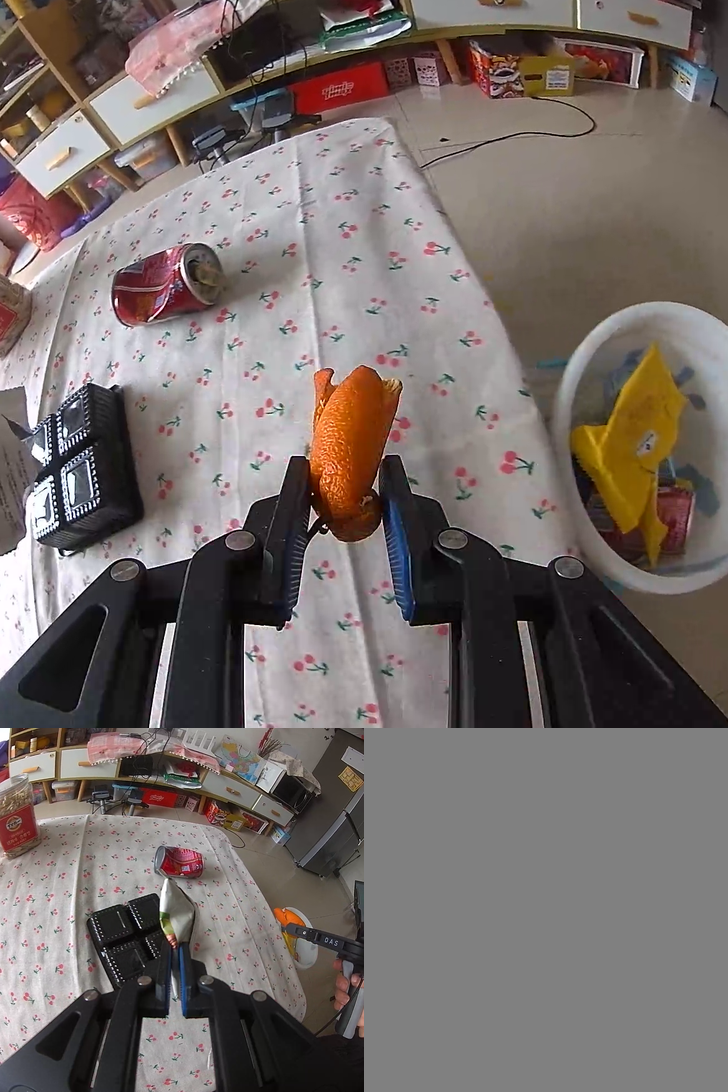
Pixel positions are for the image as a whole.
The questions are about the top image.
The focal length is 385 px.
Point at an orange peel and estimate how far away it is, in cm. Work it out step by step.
Pixel: (351, 431)
Endpoints: (309, 450), (383, 456)
Size in the image = √((383 − 309)² + (456 − 450)²) = 74 px
Physical size ≈ 2.2 cm
Depth = focal length × physical size ÷ size in the image = 385 × 2.2 ÷ 74 = 11.4 cm
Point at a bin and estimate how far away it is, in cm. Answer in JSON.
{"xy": [581, 381], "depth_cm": 20.2}
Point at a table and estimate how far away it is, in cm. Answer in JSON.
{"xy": [344, 231], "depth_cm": 27.0}
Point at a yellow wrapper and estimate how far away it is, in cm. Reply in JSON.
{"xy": [631, 450], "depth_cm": 19.3}
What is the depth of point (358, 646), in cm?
15.7
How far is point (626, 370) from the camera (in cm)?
24.3
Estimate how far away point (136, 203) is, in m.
1.060
